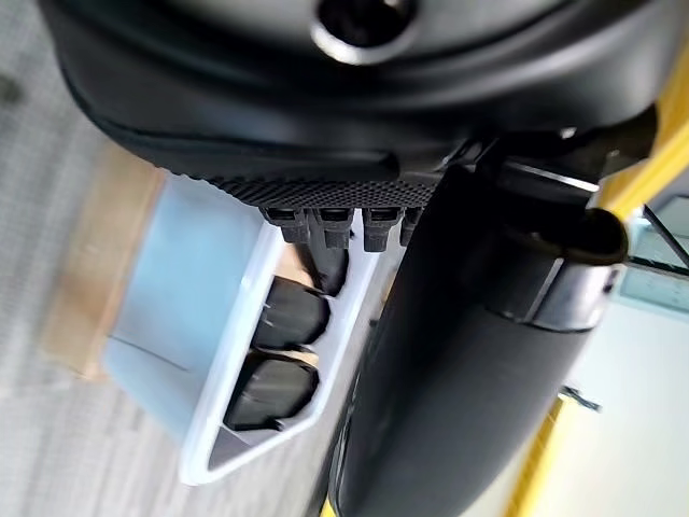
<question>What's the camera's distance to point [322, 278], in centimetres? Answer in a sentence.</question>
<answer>From the lens, point [322, 278] is about 67.9 centimeters away.</answer>
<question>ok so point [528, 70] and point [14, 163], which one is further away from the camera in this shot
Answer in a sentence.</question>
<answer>Comparing point [14, 163] and point [528, 70], the more distant object is point [14, 163].</answer>
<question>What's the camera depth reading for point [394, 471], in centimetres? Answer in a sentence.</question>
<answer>In camera coordinates, point [394, 471] has a depth of 6.8 centimeters.</answer>
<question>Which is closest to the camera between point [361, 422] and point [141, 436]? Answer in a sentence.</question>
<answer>In the depth comparison of point [361, 422] and point [141, 436], the closer one is point [361, 422].</answer>
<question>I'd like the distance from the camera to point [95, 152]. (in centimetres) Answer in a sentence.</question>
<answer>From the viewpoint of this photo, point [95, 152] is 64.2 centimeters away.</answer>
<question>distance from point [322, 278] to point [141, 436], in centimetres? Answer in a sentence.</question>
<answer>The distance from point [322, 278] to point [141, 436] is 77.5 centimeters.</answer>
